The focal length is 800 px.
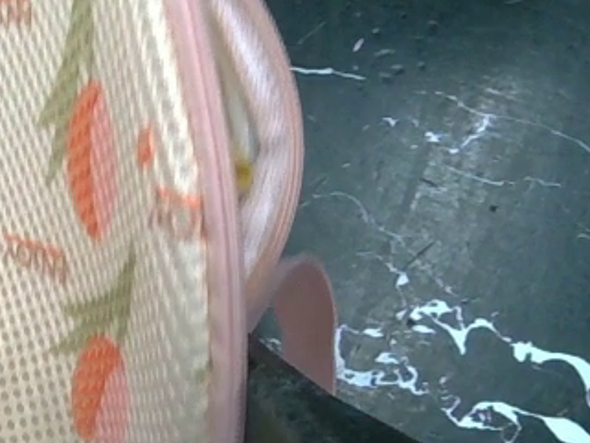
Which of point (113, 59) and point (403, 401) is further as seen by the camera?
point (403, 401)

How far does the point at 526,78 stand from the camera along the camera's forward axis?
0.27m

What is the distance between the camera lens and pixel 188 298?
0.390 ft

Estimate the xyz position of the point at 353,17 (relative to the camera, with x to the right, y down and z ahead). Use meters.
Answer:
(0.017, -0.063, 0.260)

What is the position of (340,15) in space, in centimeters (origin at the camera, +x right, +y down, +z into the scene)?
(1.3, -6.4, 25.9)

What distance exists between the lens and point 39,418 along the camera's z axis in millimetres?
140

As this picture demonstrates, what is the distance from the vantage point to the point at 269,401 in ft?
0.36

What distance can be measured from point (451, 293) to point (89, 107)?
0.507 ft

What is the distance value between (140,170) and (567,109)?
0.18 m

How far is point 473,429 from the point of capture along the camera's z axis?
0.26 m

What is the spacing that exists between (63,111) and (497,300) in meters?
0.16

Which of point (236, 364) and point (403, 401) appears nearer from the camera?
point (236, 364)

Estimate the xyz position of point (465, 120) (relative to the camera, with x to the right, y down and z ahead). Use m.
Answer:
(0.050, -0.030, 0.262)

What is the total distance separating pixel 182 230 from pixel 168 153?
0.46 inches

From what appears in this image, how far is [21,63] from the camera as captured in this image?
0.14 meters

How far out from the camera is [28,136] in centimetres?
13.9

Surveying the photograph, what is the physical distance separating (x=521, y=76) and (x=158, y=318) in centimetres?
17.7

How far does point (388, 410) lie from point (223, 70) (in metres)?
0.15

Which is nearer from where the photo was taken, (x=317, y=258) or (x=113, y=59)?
(x=113, y=59)

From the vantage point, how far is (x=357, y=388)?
251mm

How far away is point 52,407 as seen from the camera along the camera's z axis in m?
0.14
